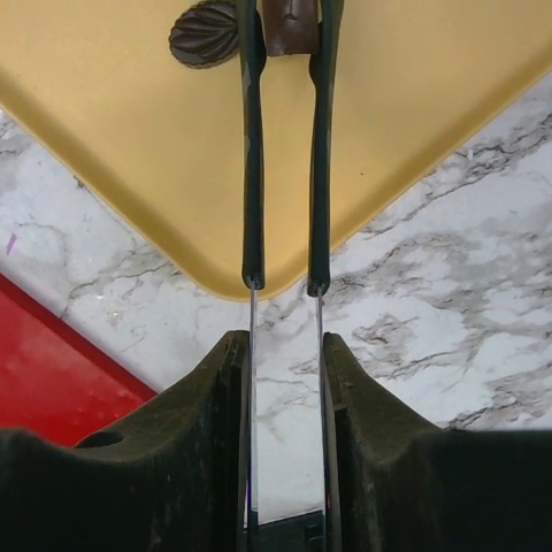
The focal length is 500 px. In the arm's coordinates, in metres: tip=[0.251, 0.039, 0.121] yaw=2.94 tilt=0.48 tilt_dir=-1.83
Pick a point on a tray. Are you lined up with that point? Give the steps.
Tray: pixel (135, 115)
Where the gripper would land: (289, 233)
Offset right in the image ≈ -0.068 m
Offset up in the image ≈ 0.058 m
Image right, in the arm's axes = (cos(yaw), sin(yaw)) = (cos(2.94), sin(2.94)) = (-0.980, 0.200)
Image up, in the arm's axes = (-sin(yaw), cos(yaw)) = (-0.200, -0.980)
Move = offset right · image right + offset up · image up = -0.068 · (-0.980, 0.200) + 0.058 · (-0.200, -0.980) = (0.055, -0.070) m
Goal = tip + move = (0.251, 0.039) + (0.055, -0.070) = (0.306, -0.031) m
Distance to move = √(0.055² + (-0.070)²) = 0.089 m
Lined up (within 0.02 m)? 0.089 ≥ 0.02, so no
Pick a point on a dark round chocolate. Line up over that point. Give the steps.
Dark round chocolate: pixel (206, 25)
Where the gripper would land: (289, 233)
Offset right in the image ≈ -0.031 m
Offset up in the image ≈ 0.092 m
Image right, in the arm's axes = (cos(yaw), sin(yaw)) = (cos(2.94), sin(2.94)) = (-0.980, 0.200)
Image up, in the arm's axes = (-sin(yaw), cos(yaw)) = (-0.200, -0.980)
Move = offset right · image right + offset up · image up = -0.031 · (-0.980, 0.200) + 0.092 · (-0.200, -0.980) = (0.012, -0.096) m
Goal = tip + move = (0.251, 0.039) + (0.012, -0.096) = (0.263, -0.057) m
Distance to move = √(0.012² + (-0.096)²) = 0.097 m
Lined up to begin with (within 0.02 m)? 0.097 ≥ 0.02, so no
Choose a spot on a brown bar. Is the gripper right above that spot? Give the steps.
Brown bar: pixel (300, 31)
Where the gripper would land: (289, 233)
Offset right in the image ≈ 0.006 m
Offset up in the image ≈ 0.086 m
Image right, in the arm's axes = (cos(yaw), sin(yaw)) = (cos(2.94), sin(2.94)) = (-0.980, 0.200)
Image up, in the arm's axes = (-sin(yaw), cos(yaw)) = (-0.200, -0.980)
Move = offset right · image right + offset up · image up = 0.006 · (-0.980, 0.200) + 0.086 · (-0.200, -0.980) = (-0.023, -0.083) m
Goal = tip + move = (0.251, 0.039) + (-0.023, -0.083) = (0.228, -0.044) m
Distance to move = √((-0.023)² + (-0.083)²) = 0.086 m
Lined up (within 0.02 m)? 0.086 ≥ 0.02, so no
